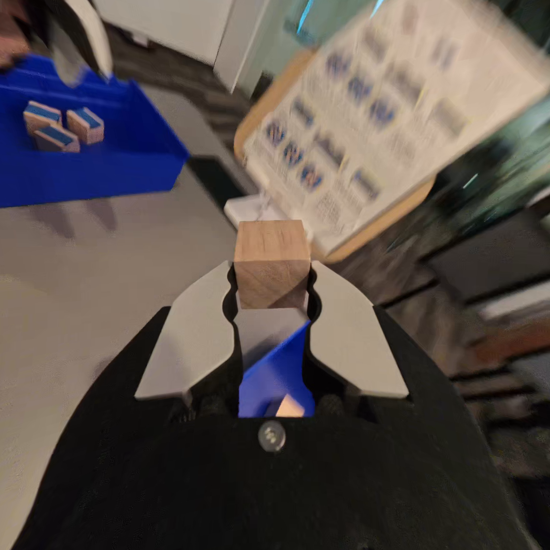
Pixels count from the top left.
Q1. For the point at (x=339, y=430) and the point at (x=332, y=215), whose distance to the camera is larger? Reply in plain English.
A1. That's the point at (x=332, y=215).

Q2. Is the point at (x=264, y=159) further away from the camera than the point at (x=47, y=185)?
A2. Yes

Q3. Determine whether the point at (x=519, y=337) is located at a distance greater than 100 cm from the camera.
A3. Yes

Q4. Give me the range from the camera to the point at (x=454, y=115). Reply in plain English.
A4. Approximately 35.3 cm.

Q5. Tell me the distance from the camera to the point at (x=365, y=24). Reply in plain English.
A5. I'd say 38.1 cm.

